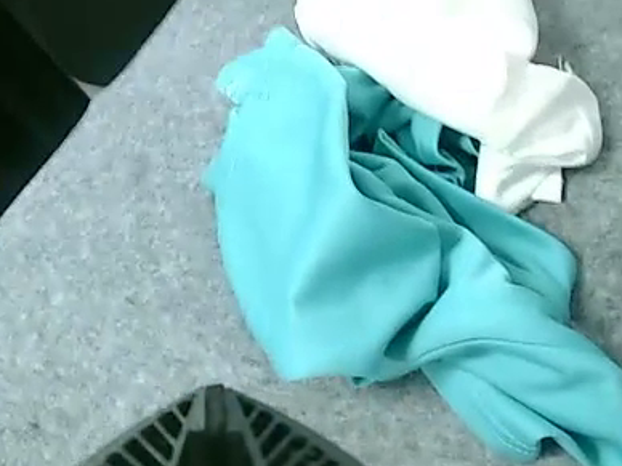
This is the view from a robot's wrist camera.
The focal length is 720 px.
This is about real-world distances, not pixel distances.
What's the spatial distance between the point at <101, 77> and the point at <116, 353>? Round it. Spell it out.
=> sixty-six centimetres
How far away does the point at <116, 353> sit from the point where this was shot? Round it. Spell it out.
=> thirty-six centimetres
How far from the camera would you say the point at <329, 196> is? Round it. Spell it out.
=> twenty-six centimetres
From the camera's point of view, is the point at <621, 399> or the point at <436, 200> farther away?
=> the point at <436, 200>
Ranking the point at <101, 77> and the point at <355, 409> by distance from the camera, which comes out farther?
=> the point at <101, 77>
